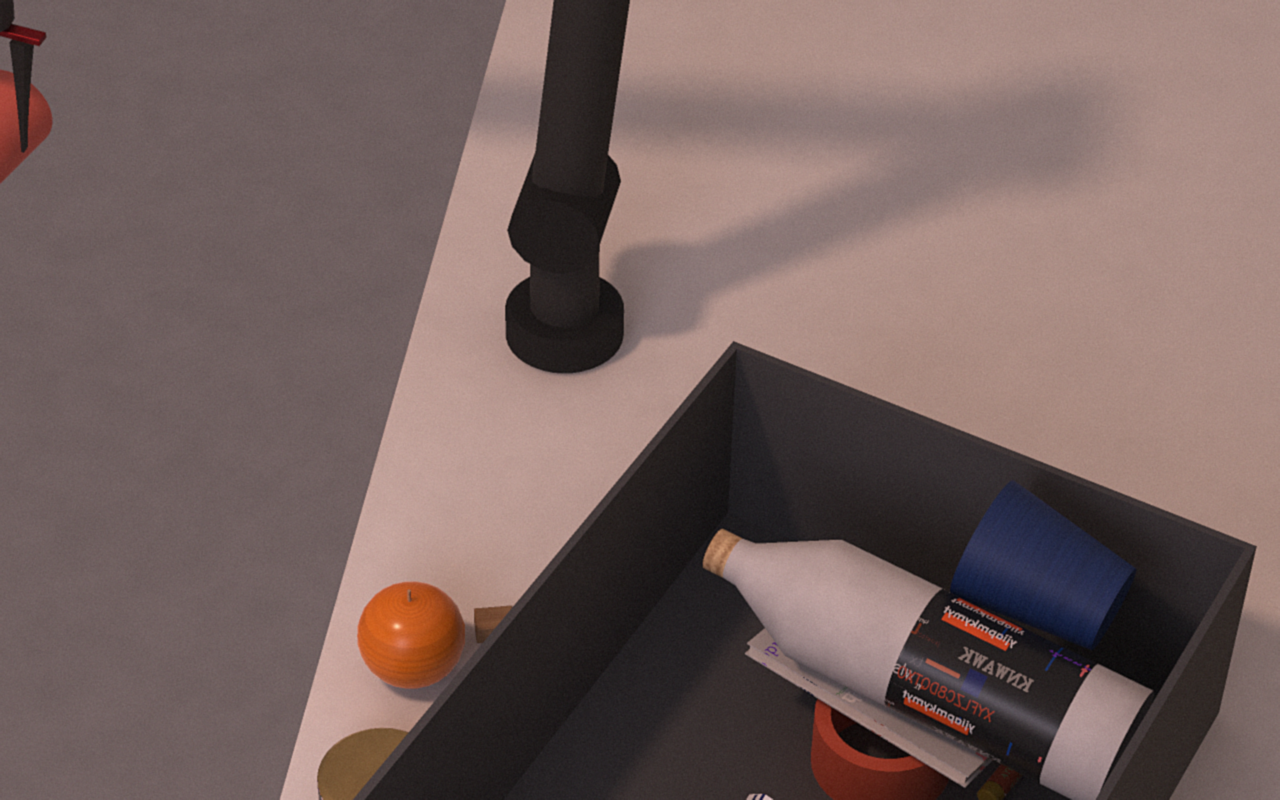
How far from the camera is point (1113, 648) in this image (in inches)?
84.48

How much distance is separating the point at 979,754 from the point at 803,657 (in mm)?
134

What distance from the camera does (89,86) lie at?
4.104m

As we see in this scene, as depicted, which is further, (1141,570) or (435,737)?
(1141,570)

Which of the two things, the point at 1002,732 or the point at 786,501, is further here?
the point at 786,501

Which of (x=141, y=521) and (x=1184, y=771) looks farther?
(x=141, y=521)

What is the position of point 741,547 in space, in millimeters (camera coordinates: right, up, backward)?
(69, -101, -2057)

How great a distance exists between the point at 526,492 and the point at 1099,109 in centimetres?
68.9

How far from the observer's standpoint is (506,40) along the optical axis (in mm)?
2706

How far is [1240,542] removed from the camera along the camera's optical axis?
2.025 m

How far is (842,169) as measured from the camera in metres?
2.580

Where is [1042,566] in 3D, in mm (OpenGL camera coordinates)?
(266, -110, -1994)

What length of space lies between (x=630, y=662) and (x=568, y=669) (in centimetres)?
8.4

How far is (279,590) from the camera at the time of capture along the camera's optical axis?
3.427 metres

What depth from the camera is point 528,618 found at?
198.6 centimetres

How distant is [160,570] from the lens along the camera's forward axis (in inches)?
135.70

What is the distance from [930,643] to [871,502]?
218 millimetres
